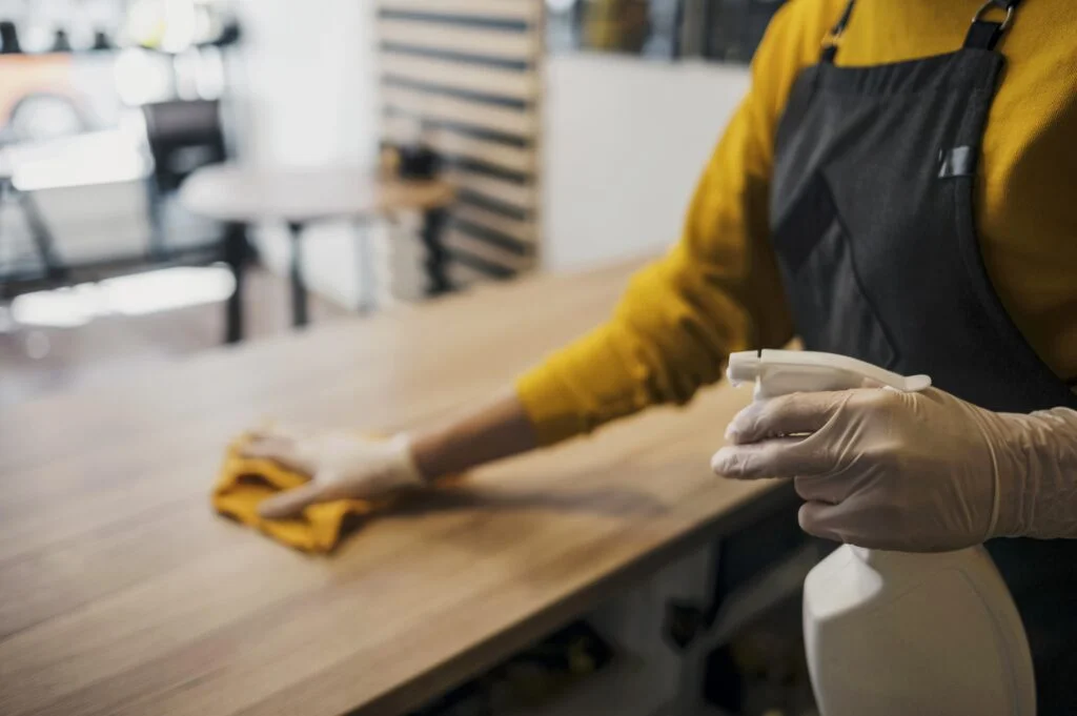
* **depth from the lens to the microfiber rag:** 118 centimetres
